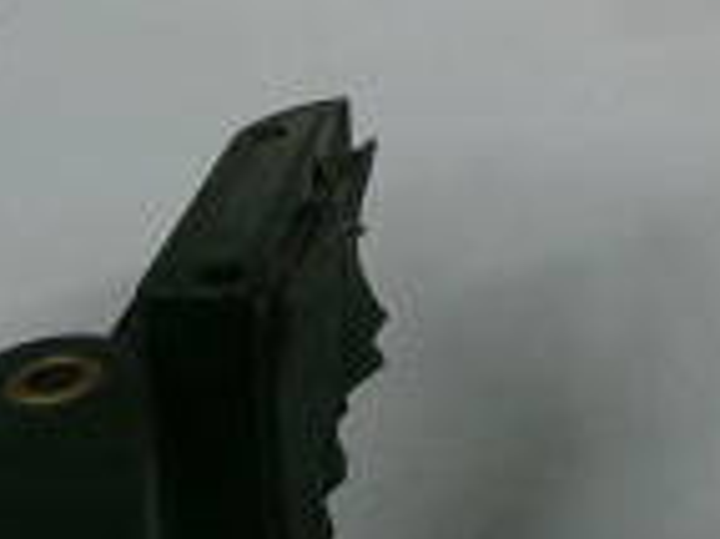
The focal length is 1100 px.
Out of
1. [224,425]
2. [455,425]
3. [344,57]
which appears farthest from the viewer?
[344,57]

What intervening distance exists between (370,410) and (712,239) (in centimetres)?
5.2

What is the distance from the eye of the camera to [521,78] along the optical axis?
16.1 centimetres

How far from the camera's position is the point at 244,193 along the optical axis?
0.09 m

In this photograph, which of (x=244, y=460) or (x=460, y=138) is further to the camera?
(x=460, y=138)

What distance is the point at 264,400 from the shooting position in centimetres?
7.6

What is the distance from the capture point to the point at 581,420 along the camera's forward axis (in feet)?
0.45

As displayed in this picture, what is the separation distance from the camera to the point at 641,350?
5.50 inches

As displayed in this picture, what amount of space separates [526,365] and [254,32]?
6.7cm

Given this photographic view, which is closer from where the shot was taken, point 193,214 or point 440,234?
point 193,214

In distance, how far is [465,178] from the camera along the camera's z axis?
0.15 metres

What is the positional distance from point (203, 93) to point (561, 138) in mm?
53

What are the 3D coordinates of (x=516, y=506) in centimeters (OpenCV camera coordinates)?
(1.9, 2.8, 13.2)

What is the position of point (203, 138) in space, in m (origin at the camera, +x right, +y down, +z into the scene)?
(-0.022, -0.019, 0.159)

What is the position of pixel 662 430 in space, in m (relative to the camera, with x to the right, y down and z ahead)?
(0.038, 0.020, 0.135)

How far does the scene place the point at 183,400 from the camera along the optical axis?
7.7 cm

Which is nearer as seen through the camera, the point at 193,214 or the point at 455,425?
the point at 193,214

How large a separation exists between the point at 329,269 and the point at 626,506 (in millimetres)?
60

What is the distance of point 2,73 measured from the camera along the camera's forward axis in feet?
0.55

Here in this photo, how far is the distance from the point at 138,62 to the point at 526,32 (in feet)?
0.19

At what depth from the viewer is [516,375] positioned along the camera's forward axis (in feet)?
0.46

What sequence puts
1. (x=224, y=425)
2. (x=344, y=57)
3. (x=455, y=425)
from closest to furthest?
(x=224, y=425)
(x=455, y=425)
(x=344, y=57)

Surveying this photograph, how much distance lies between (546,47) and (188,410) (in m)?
0.10
